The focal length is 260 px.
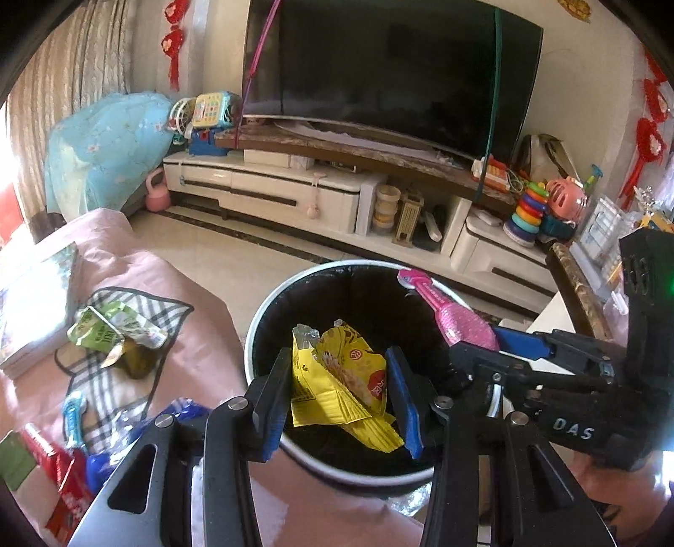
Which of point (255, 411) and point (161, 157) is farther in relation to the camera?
point (161, 157)

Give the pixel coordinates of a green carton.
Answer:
[114, 333]

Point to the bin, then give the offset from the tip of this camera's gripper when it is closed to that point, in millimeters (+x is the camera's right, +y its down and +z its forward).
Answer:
(270, 320), offset (-55, -8, 71)

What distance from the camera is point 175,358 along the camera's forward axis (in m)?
0.153

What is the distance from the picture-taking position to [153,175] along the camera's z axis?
107.1 centimetres

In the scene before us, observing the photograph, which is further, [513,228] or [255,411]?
[513,228]

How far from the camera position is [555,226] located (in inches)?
29.15

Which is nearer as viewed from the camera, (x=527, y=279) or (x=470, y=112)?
(x=470, y=112)

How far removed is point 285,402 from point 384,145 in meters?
0.917

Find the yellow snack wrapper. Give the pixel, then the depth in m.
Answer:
(341,379), 0.103 m

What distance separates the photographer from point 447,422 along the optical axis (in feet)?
0.209

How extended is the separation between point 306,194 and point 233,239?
1.333ft

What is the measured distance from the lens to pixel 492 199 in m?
0.733

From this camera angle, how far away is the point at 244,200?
1.039 metres

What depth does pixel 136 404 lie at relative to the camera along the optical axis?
115 millimetres

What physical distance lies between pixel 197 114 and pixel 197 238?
66.3cm

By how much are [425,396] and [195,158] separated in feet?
4.555

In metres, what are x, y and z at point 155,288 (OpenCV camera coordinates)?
(-0.177, 0.001, 0.206)

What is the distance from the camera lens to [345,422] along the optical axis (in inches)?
3.59

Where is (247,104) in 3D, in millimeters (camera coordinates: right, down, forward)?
(-442, -881, 963)
